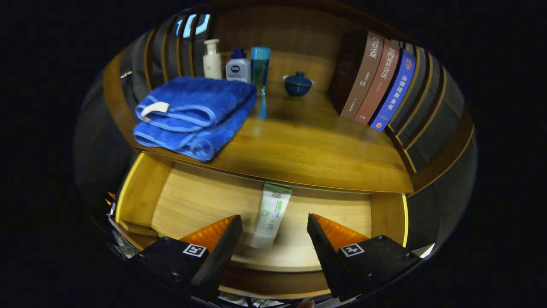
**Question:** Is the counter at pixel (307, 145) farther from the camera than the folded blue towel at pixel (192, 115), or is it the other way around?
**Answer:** counter

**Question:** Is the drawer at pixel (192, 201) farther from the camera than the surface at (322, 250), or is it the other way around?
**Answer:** drawer at pixel (192, 201)

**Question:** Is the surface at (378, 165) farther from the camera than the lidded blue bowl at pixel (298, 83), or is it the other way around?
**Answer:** lidded blue bowl at pixel (298, 83)

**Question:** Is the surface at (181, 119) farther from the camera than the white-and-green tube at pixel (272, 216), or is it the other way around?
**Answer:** white-and-green tube at pixel (272, 216)

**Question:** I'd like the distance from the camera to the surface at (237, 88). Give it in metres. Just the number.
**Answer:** 0.187

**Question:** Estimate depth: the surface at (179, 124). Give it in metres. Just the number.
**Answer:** 0.145

